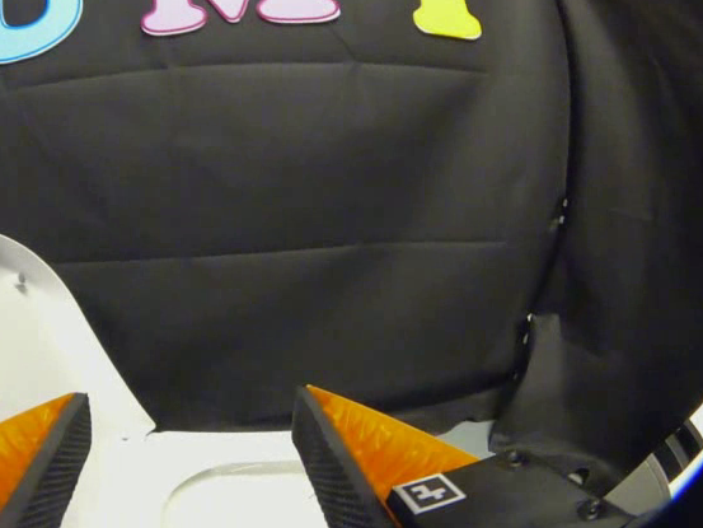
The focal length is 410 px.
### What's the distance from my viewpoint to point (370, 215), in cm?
80.2 centimeters.

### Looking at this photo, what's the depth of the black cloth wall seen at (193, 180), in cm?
67.7 centimeters.

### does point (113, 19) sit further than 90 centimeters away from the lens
No.

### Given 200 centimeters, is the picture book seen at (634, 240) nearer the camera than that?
I can't tell, because I don't see any picture book.

